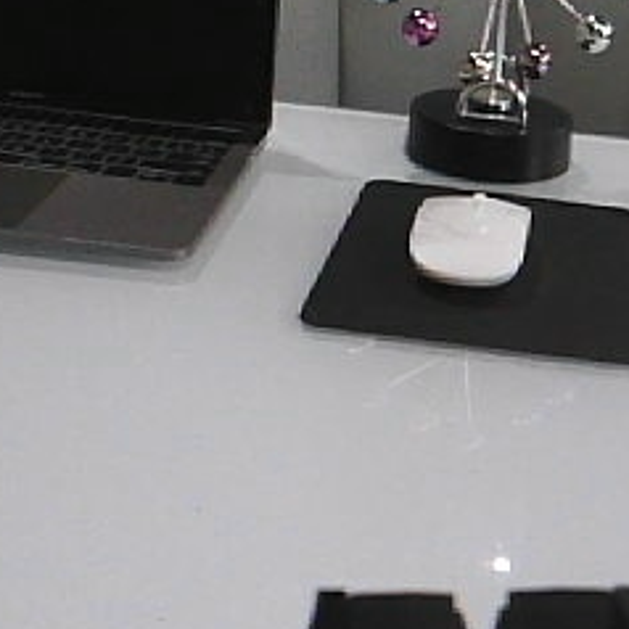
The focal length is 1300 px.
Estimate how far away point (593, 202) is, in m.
0.78
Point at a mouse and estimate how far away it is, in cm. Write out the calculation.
Position in the image: (463, 236)
Opposite edges: (410, 240), (527, 240)
Span in the image = 527 - 410 = 117 px
True span: about 5.8 cm
Distance = focal length * true span / span in the image = 1300 * 5.8 / 117 = 64.4 cm
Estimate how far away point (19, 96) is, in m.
0.81
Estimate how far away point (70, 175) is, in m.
0.70
